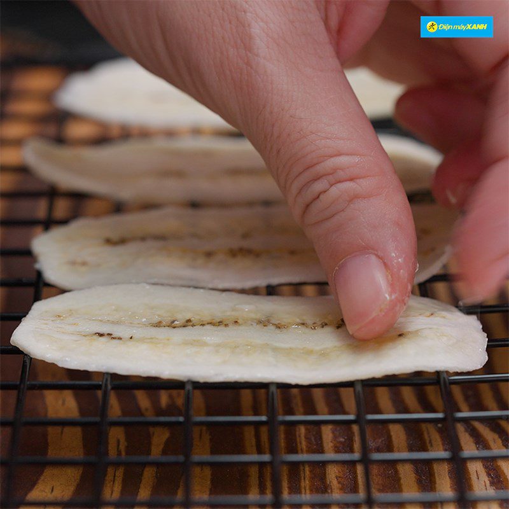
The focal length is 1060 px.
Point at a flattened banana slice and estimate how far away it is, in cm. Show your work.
Pixel: (240, 335)
Opposite edges: (17, 329), (485, 345)
Size in the image = sqrt((485 - 17)**2 + (345 - 329)**2) = 468 px
True size ~ 9.4 cm
Distance from the camera = focal length * true size / size in the image = 1060 * 9.4 / 468 = 21.3 cm
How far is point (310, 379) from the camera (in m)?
0.201
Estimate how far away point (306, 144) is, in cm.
20.5
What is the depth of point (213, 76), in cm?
21.6
